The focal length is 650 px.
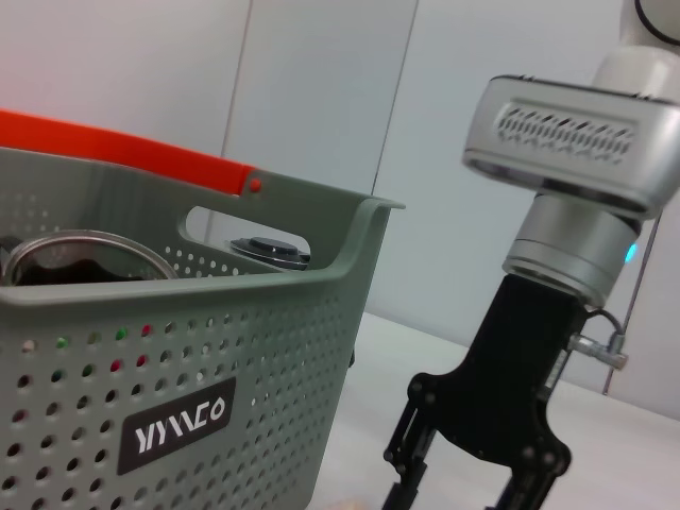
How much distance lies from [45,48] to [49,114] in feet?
0.147

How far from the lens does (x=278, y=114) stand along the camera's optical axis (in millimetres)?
729

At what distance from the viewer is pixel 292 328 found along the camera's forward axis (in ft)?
0.977

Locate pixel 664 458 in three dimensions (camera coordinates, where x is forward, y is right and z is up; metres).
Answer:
(0.639, 0.324, -0.195)

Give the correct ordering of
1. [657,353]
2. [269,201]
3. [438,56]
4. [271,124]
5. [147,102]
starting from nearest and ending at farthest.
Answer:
[269,201] → [147,102] → [271,124] → [657,353] → [438,56]

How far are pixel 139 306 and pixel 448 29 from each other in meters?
0.854

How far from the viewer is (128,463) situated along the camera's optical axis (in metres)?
0.221

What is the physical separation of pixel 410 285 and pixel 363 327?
4.94 inches

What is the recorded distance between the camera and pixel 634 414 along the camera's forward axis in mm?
769

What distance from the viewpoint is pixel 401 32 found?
3.117 feet

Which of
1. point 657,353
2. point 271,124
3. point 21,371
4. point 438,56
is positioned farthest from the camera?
point 438,56

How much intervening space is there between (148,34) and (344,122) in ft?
1.239

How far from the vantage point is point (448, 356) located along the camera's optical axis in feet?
2.742

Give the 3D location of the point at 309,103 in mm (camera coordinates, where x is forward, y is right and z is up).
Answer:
(781, -29, 188)

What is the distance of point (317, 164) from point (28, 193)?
0.438 metres

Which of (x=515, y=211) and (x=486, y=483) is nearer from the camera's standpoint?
(x=486, y=483)

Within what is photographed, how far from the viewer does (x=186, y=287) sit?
21.0 cm

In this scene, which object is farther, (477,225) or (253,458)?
(477,225)

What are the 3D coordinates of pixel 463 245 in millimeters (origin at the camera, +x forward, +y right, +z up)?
(942, 189, 20)

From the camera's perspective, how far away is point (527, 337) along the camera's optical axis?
31.6cm

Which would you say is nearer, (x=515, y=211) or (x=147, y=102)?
(x=147, y=102)

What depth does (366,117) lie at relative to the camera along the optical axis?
919 millimetres

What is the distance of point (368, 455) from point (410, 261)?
50.8 cm
